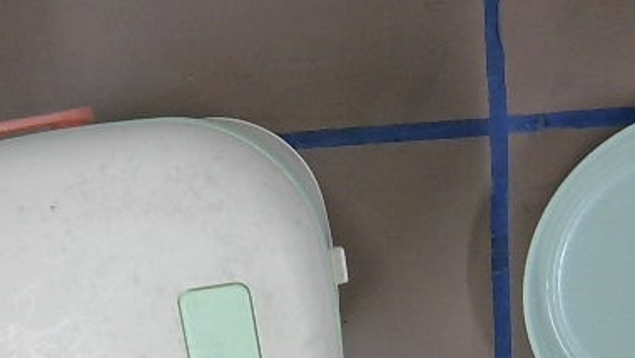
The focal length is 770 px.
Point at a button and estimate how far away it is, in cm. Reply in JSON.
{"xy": [223, 343], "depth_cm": 27.8}
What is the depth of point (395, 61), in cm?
43.5
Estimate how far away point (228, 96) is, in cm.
44.3
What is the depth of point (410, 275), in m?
0.46
